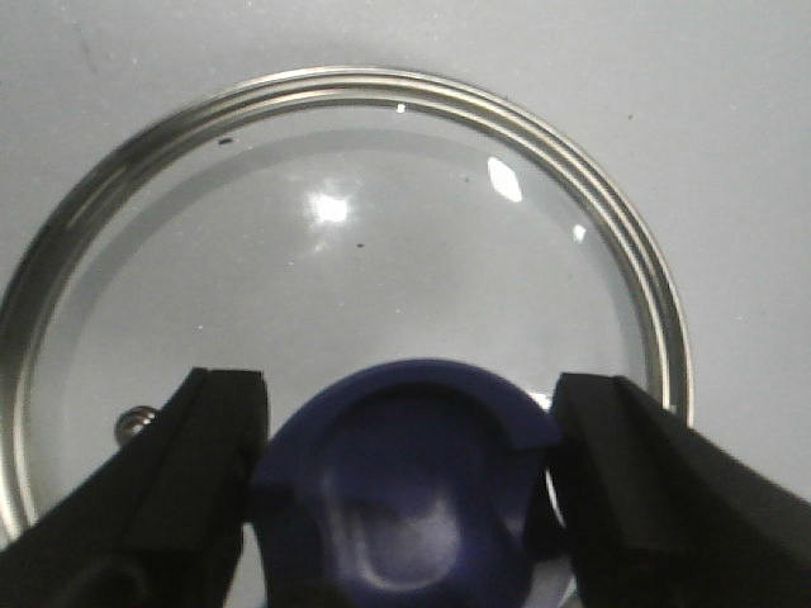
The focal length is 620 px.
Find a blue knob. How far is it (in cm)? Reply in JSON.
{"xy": [406, 495], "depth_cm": 10.4}
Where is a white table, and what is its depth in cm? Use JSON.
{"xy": [708, 101], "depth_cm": 18.1}
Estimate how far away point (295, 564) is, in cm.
9.8
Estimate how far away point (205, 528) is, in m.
0.076
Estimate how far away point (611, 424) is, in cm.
9.9
